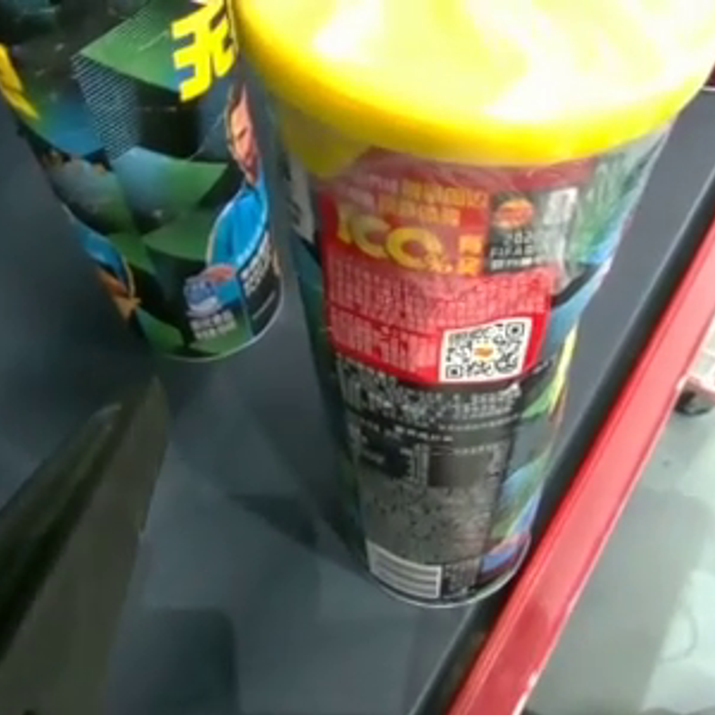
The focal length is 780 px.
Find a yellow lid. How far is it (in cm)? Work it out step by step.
Position in the image: (473, 82)
Edges: (265, 82), (701, 82)
Span in pixels = 701 - 265 = 436 px
Real span ≈ 5.7 cm
Distance from the camera = focal length · real span / span in pixels = 780 · 5.7 / 436 = 10.2 cm
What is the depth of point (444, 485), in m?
0.181
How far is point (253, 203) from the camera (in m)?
0.274
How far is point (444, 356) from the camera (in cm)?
13.6
